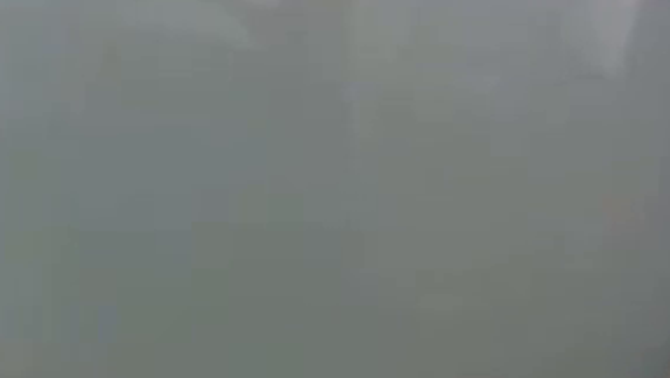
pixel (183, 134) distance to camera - 5 cm
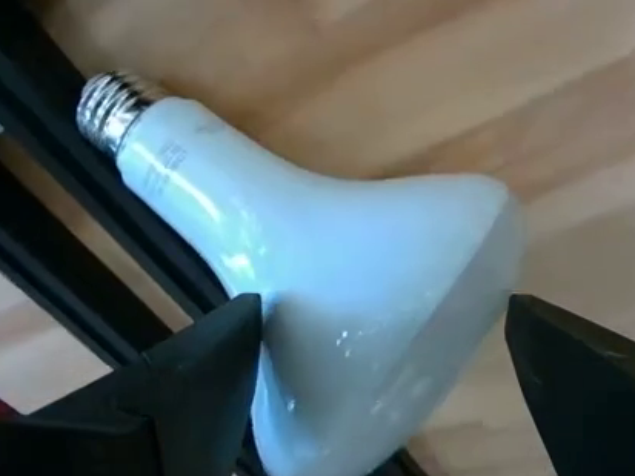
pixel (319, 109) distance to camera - 15 cm
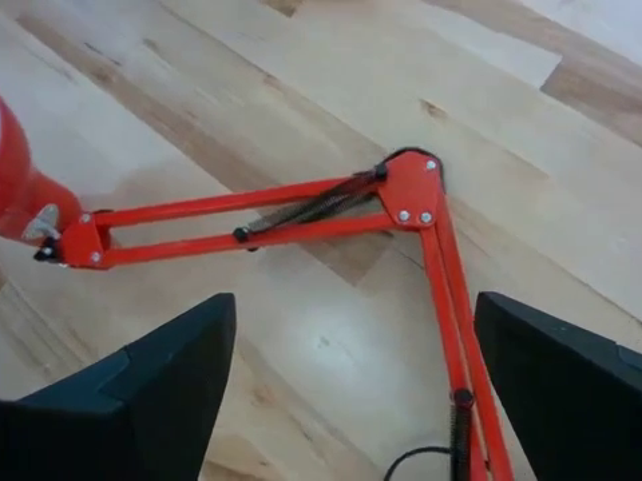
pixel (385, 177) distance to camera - 28 cm
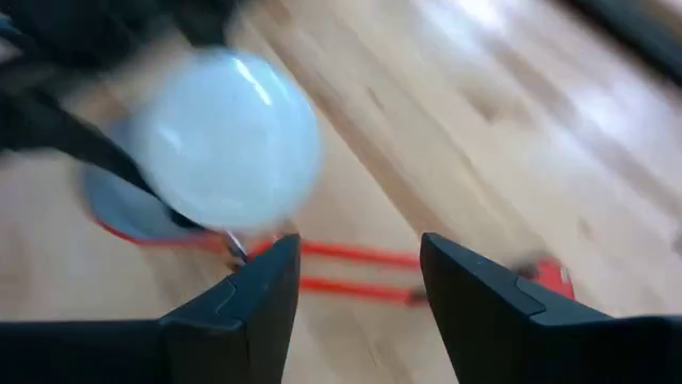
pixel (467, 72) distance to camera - 40 cm
